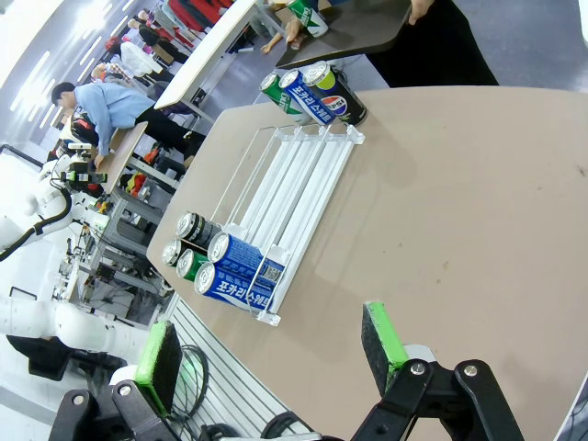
Tell me the distance between pixel (214, 90) and pixel (385, 232). Report lengths in centimeters.
Answer:
440.3 centimeters
How far into the scene is pixel (226, 67), counting from the camera in centimeters?
Answer:
441.6 centimeters
Is pixel (222, 197) nearer to the camera than pixel (537, 14), or the other way round?
Answer:
Pixel (222, 197)
Looking at this photo, what's the depth of pixel (385, 232) in centimeters?
Answer:
48.7 centimeters
Tell me: pixel (214, 90) or pixel (424, 98), which is nearer the camera?
Answer:
Pixel (424, 98)
Estimate the distance between the camera and pixel (197, 186). Report lengths in centimeters.
Answer:
100.8 centimeters
